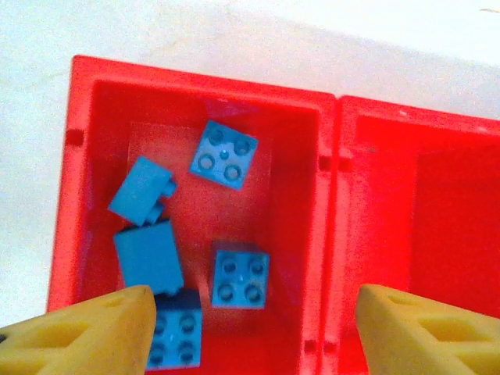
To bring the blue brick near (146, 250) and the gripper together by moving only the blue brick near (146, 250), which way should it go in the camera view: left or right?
right
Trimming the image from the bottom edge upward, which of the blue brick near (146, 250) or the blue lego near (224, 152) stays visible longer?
the blue lego
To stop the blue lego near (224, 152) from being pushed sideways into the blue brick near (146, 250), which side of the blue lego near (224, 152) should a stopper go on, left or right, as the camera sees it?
left
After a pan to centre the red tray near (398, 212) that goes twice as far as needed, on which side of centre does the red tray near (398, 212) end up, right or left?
left
